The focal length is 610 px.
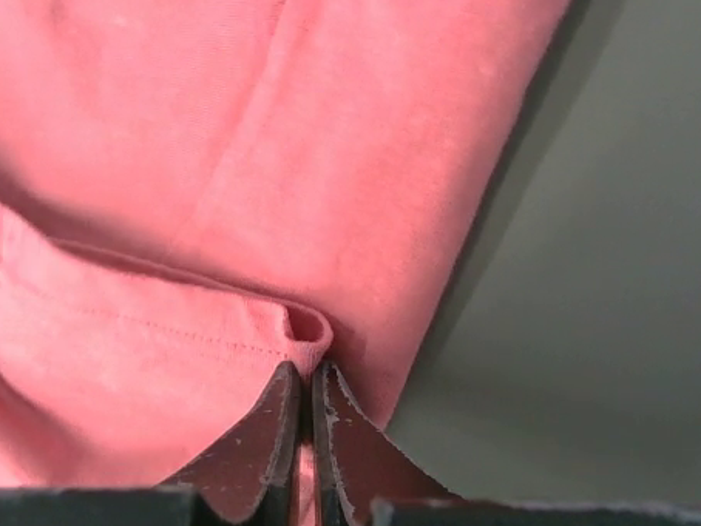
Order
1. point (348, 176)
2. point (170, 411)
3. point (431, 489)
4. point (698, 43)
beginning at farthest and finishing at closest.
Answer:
point (170, 411) → point (348, 176) → point (698, 43) → point (431, 489)

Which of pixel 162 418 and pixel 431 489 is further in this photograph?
pixel 162 418

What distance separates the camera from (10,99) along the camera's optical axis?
18.1 cm

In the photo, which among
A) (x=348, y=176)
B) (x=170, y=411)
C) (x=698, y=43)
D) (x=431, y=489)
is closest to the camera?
(x=431, y=489)

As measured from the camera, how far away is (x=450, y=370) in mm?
132

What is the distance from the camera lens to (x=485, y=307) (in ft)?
0.42

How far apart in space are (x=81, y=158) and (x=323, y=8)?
0.08 m

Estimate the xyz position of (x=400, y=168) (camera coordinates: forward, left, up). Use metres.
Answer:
(0.129, -0.010, 0.020)

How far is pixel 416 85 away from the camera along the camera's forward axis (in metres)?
0.12

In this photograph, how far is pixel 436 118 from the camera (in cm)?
12.4

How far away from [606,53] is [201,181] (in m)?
0.09

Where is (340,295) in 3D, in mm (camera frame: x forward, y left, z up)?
(138, 2, -7)

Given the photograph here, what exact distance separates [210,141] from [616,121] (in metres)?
0.09

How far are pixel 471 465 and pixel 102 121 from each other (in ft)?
0.43

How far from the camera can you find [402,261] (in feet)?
0.43

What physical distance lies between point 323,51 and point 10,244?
0.11 metres

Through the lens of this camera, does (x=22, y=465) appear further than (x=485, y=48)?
Yes

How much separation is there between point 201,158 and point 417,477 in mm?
101

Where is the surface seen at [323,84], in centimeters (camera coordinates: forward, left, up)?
(13.4, 0.6, 3.9)

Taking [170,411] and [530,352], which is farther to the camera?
[170,411]

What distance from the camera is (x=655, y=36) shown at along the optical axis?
0.11 m

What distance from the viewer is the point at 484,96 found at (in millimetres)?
120

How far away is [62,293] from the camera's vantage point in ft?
0.54
